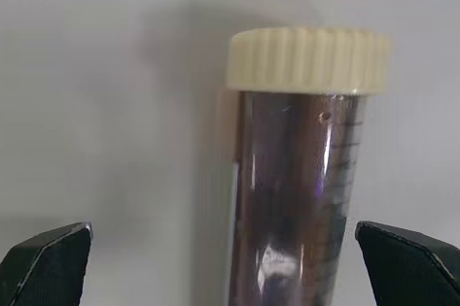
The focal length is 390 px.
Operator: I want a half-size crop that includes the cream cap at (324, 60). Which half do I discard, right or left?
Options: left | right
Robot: left
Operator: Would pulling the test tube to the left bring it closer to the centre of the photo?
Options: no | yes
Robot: yes
